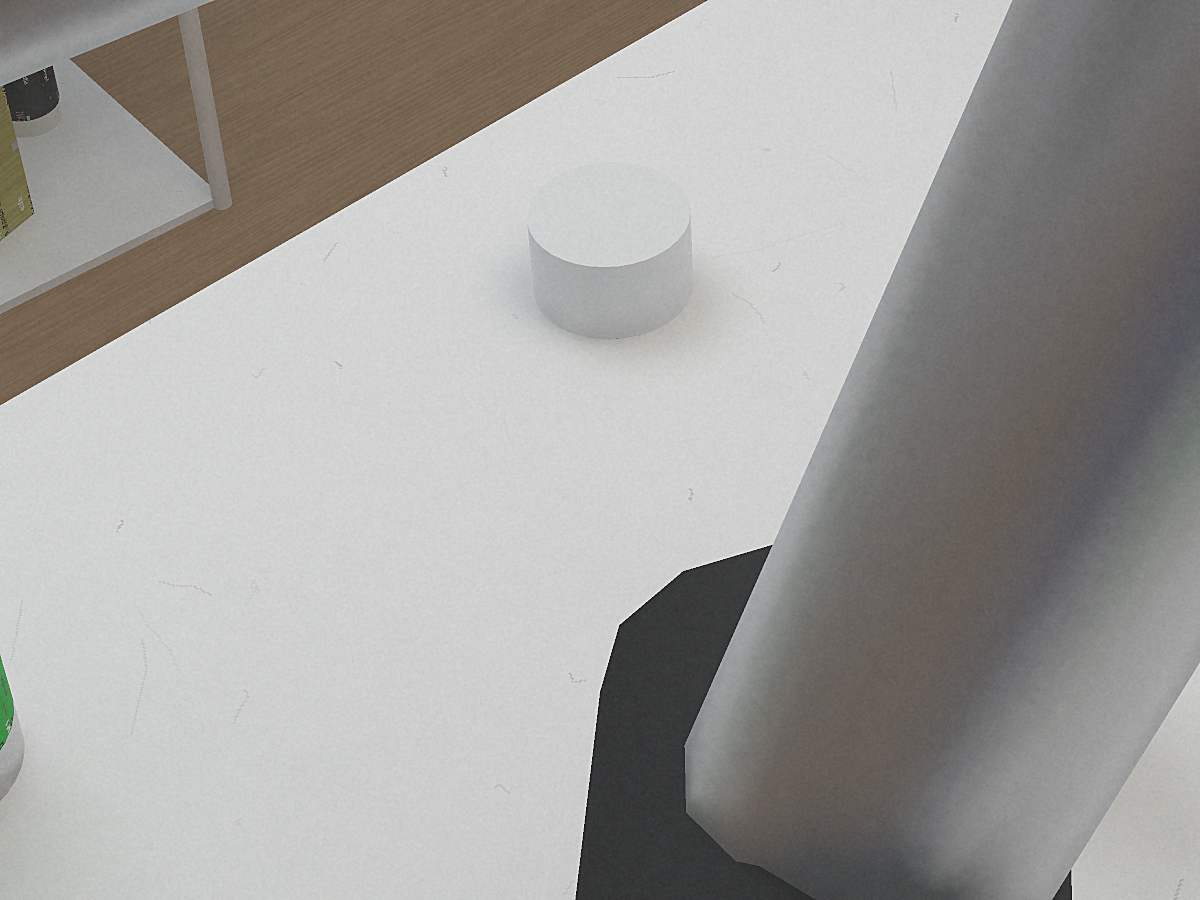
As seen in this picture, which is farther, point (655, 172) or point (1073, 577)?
point (655, 172)

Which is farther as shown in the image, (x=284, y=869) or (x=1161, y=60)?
(x=284, y=869)

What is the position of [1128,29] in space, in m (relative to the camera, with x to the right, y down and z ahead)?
(0.071, -0.056, 0.390)

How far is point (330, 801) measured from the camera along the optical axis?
740 millimetres

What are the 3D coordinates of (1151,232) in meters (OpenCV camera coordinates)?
(0.076, -0.030, 0.402)

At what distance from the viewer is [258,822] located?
2.415ft

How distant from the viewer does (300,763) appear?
0.75 meters

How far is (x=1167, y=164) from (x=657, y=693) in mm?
202

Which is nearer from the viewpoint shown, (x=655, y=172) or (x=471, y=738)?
(x=471, y=738)

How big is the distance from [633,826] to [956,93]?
446mm

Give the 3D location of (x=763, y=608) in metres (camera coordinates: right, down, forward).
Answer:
(0.028, 0.028, 0.506)

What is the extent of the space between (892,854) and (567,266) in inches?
14.61

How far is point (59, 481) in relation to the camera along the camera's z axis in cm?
82.9

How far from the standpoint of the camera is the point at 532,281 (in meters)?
0.87

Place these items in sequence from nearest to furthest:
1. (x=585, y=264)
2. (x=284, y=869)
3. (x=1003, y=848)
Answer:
1. (x=1003, y=848)
2. (x=284, y=869)
3. (x=585, y=264)

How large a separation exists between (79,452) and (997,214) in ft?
1.52

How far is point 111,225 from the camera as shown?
2047 millimetres

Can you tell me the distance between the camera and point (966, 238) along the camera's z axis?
16.94 inches

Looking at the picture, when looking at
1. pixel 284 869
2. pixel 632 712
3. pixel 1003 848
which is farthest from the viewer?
pixel 284 869

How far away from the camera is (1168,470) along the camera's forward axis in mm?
428

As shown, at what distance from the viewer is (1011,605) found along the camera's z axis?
45.4cm

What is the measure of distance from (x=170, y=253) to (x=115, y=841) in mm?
1333

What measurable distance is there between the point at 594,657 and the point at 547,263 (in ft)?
0.45
